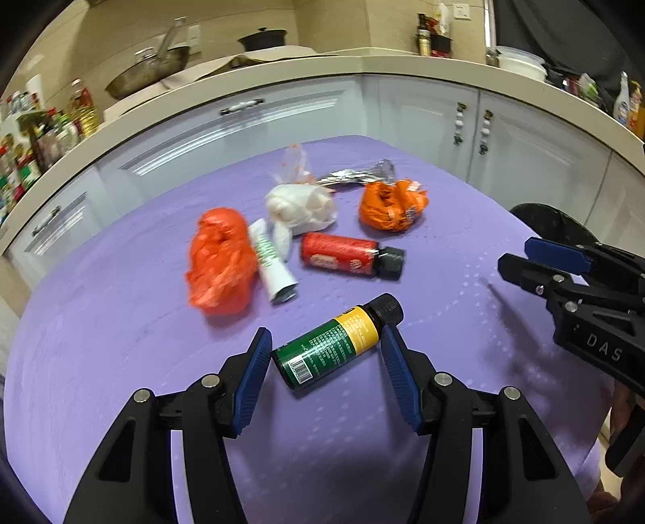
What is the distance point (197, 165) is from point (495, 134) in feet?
2.388

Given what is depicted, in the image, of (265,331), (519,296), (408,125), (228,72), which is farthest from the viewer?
(408,125)

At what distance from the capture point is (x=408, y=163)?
0.972ft

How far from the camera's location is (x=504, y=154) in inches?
16.67

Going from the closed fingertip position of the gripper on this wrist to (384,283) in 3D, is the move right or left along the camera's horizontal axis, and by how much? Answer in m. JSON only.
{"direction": "right", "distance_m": 0.039}

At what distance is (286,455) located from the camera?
0.095 m

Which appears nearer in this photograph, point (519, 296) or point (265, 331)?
point (265, 331)

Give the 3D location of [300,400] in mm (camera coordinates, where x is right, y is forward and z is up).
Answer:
(-13, 116, -67)

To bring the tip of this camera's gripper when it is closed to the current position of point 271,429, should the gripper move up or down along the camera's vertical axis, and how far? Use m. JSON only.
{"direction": "down", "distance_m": 0.046}

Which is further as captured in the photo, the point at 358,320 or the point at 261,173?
the point at 261,173

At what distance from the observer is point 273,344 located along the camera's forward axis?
14.1 cm

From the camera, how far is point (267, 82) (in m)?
0.475

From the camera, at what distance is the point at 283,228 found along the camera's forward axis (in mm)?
187

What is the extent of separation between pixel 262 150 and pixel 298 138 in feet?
0.389

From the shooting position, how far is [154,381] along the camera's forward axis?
0.404 ft

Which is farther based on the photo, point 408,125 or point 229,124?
point 408,125

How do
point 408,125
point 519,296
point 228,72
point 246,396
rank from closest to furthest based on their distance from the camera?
point 246,396 → point 519,296 → point 228,72 → point 408,125

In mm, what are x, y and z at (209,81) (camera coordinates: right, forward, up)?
(-269, 395, 434)

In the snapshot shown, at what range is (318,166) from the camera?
0.985 feet

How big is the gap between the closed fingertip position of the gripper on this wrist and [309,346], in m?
0.021

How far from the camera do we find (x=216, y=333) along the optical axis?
0.148 meters

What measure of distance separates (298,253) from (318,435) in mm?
131

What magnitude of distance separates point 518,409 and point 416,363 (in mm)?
45

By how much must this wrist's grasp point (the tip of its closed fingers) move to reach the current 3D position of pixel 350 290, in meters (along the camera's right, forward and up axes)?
(0.016, 0.032, 0.022)

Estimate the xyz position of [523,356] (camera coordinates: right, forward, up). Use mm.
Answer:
(122, 111, -53)

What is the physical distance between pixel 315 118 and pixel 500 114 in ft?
1.678

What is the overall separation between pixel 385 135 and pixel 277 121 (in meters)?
0.355
